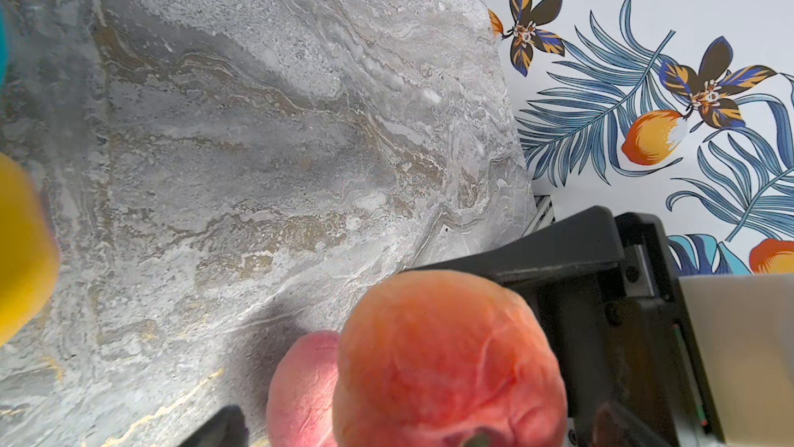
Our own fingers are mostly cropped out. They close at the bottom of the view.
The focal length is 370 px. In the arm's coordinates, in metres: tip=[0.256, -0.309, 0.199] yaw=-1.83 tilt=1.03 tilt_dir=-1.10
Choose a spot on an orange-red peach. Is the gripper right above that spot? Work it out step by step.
Orange-red peach: pixel (446, 407)
Going straight down, the gripper lands at: (423, 427)
Error right in the image ~ -0.005 m (measured parallel to the ground, though from here the point appears right of the landing spot)
Error up in the image ~ 0.008 m
Image right, in the arm's axes = (cos(yaw), sin(yaw)) = (cos(-1.83), sin(-1.83)) = (-0.256, -0.967)
Image up, in the arm's axes = (-sin(yaw), cos(yaw)) = (0.967, -0.256)
Move = error right * image right + error up * image up = -0.005 * (-0.256, -0.967) + 0.008 * (0.967, -0.256) = (0.009, 0.003) m
New position = tip + move = (0.256, -0.309) + (0.009, 0.003) = (0.265, -0.306) m
Distance to move = sqrt(0.009**2 + 0.003**2) = 0.009 m
Lined up (within 0.02 m)? 0.009 < 0.02, so yes
